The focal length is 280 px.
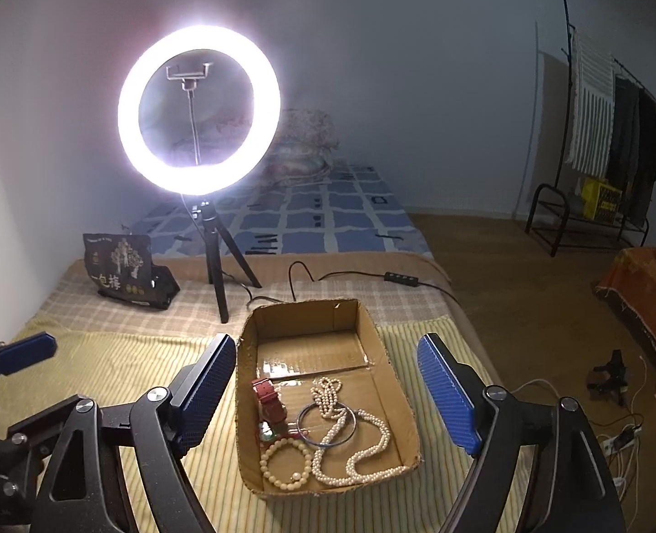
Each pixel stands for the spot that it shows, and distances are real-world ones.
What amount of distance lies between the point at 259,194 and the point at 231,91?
0.773 metres

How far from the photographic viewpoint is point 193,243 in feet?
2.337

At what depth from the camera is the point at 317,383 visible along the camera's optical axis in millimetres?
350

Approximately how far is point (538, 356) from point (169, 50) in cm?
123.7

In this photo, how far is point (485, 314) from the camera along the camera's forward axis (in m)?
0.956

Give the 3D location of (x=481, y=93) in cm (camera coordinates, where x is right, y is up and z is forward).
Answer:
(96.5, 107.7, 130.7)

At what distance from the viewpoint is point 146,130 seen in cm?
32.4

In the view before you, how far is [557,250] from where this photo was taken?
136.2 cm

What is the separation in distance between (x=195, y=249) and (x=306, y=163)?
63.4cm

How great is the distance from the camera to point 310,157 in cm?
109.8

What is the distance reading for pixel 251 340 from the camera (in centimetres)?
38.4

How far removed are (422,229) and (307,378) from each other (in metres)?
1.410

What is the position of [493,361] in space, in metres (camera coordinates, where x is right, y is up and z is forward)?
(0.536, -0.311, 0.759)

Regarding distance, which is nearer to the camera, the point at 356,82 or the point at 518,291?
the point at 518,291

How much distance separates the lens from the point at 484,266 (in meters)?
1.245

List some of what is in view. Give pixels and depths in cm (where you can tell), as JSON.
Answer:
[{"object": "dark bangle", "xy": [305, 417]}, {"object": "dark printed bag", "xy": [121, 269], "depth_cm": 44.4}, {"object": "long pearl necklace", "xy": [364, 453]}, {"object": "red watch", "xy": [271, 403], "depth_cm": 27.2}, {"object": "cream bead bracelet", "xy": [285, 460]}, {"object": "black tripod", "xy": [216, 255], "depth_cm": 44.4}]

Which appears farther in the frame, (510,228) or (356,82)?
(510,228)
